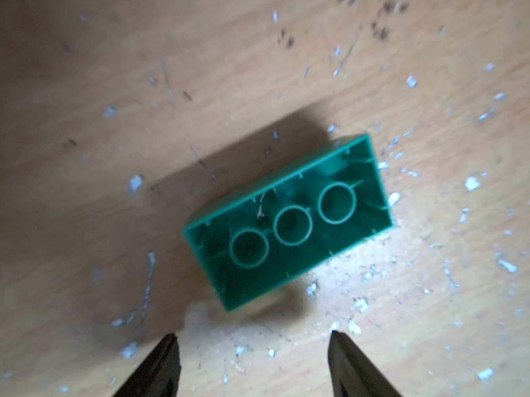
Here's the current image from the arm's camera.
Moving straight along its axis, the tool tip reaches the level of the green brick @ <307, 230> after 0.6cm.
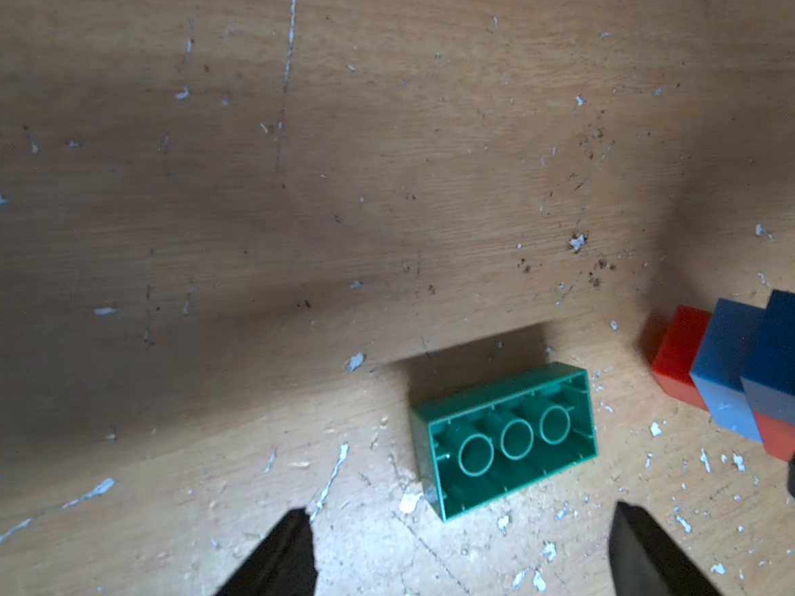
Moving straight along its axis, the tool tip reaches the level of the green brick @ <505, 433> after 6.0cm.
